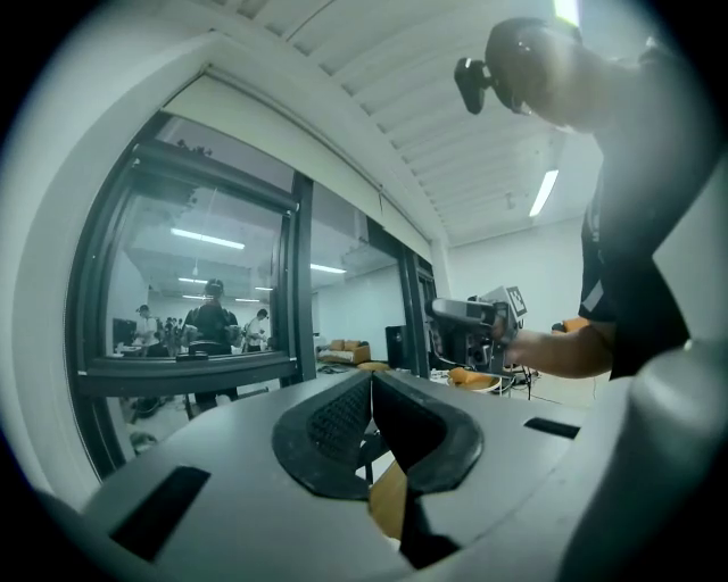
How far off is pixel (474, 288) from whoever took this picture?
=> Approximately 3.21 metres.
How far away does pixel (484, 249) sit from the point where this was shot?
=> Approximately 3.22 metres.
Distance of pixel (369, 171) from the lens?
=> Approximately 1.47 metres.
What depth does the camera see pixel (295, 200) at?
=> Approximately 0.87 metres.
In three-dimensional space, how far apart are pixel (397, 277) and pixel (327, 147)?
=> Approximately 1.74 metres.
